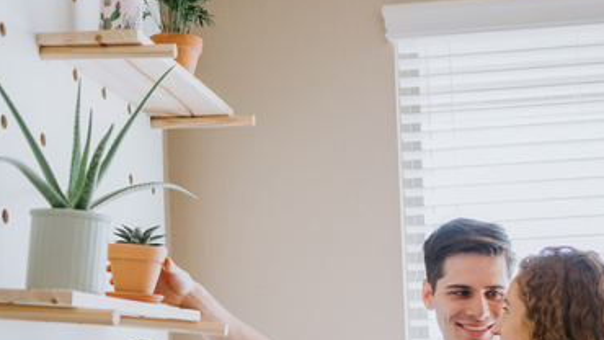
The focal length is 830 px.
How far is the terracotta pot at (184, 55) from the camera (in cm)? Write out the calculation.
Edge pixels: (150, 35), (196, 70)
Physical size ~ 12.1 cm
Size in the image = sqrt((196 - 150)**2 + (70 - 35)**2) = 58 px
Depth = focal length * physical size / size in the image = 830 * 12.1 / 58 = 173.2 cm
